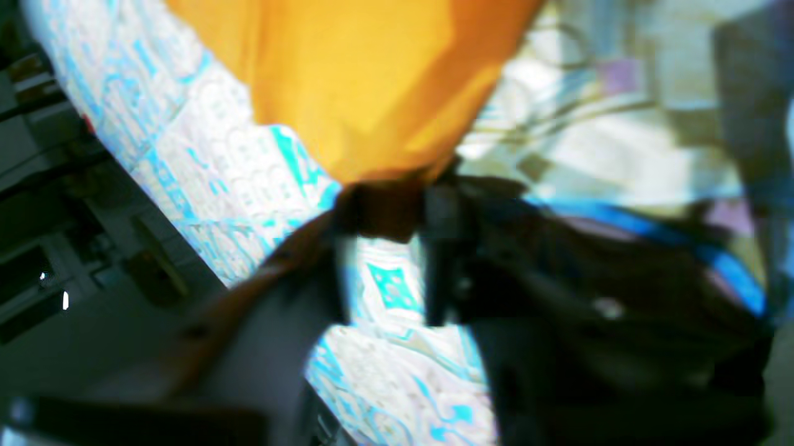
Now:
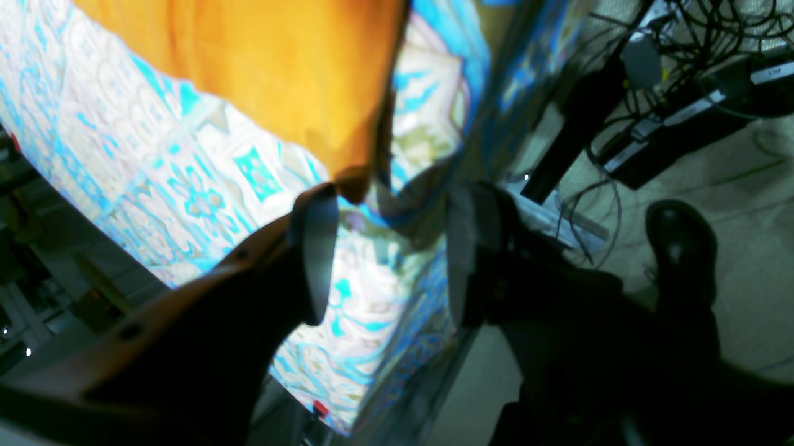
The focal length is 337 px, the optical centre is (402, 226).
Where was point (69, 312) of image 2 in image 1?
[119, 268]
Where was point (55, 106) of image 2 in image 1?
[163, 133]
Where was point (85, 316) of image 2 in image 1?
[133, 276]
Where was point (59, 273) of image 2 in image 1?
[113, 230]
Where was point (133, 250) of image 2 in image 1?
[206, 258]
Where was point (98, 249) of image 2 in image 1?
[150, 212]
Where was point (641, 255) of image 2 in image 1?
hidden
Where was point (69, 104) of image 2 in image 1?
[181, 139]
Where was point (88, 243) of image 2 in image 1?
[142, 206]
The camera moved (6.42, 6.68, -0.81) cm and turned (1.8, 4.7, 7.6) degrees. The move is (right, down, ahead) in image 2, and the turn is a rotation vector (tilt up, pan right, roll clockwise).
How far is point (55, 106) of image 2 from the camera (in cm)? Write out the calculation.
Match in image 1: (163, 133)
Lens distortion: small
Corrected for the turn = (163, 133) rotated by (-1.8, -4.7, -7.6) degrees = (110, 175)
Disparity in y = 175 - 106 = 69 px
Pixels from centre = 175 - 226 = -51 px
Depth = (focal length * move down - pixels from centre * move ahead) / disparity = (337 * 6.68 - (-51) * (-0.81)) / 69 = (2251.16 - 41.31) / 69 = 2209.85 / 69 = 32.0 cm
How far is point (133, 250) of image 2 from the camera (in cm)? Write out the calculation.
Match in image 1: (206, 258)
Lens distortion: small
Corrected for the turn = (206, 258) rotated by (-1.8, -4.7, -7.6) degrees = (173, 300)
Disparity in y = 300 - 250 = 50 px
Pixels from centre = 300 - 226 = 74 px
Depth = (focal length * move down - pixels from centre * move ahead) / disparity = (337 * 6.68 - 74 * (-0.81)) / 50 = (2251.16 - (-59.94)) / 50 = 2311.1 / 50 = 46.2 cm
